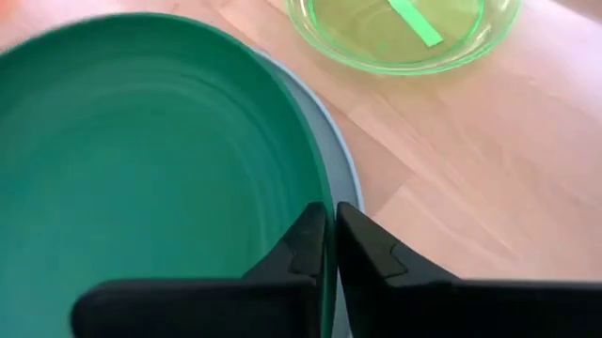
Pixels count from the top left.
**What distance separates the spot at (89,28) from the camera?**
Roughly 158 mm.

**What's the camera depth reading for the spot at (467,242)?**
Roughly 154 mm.

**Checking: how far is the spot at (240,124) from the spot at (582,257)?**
Roughly 178 mm.

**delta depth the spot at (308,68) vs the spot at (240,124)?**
Roughly 54 mm.

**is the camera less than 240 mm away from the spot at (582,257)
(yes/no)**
Yes.

